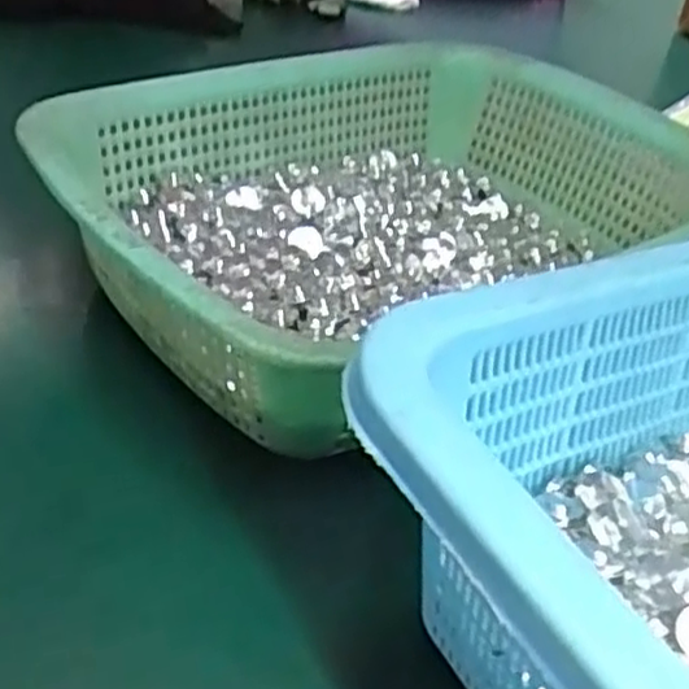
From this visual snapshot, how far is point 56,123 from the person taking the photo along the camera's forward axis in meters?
0.40

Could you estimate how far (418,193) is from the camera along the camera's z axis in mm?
503

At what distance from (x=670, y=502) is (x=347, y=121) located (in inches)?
12.02

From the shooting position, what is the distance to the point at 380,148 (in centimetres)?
52.8

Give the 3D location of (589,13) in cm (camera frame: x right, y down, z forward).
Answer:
(28.2, -38.1, 103.2)

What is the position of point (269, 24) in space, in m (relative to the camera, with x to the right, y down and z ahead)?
(-0.071, -0.302, 0.845)

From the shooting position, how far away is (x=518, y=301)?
25.5 cm

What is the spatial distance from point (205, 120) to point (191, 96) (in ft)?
0.04

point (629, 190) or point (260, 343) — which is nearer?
point (260, 343)

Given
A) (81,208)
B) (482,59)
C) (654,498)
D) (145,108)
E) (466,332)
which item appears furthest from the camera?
(482,59)

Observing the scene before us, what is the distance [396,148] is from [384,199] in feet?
0.32

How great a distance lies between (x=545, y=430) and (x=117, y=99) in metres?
0.26

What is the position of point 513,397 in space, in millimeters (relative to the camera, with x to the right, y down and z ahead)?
(50, 16, 268)

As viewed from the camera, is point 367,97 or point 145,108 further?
point 367,97

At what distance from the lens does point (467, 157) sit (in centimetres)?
54.9

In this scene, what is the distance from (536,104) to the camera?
51.4 centimetres

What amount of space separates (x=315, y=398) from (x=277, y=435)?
27mm

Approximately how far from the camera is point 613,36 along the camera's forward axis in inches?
40.24

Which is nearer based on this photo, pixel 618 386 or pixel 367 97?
pixel 618 386

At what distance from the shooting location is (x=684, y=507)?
0.28 m

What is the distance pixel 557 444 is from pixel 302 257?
154 millimetres

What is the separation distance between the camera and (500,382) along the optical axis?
262 millimetres

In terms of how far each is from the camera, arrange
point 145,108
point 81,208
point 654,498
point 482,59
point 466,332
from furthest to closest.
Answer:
1. point 482,59
2. point 145,108
3. point 81,208
4. point 654,498
5. point 466,332
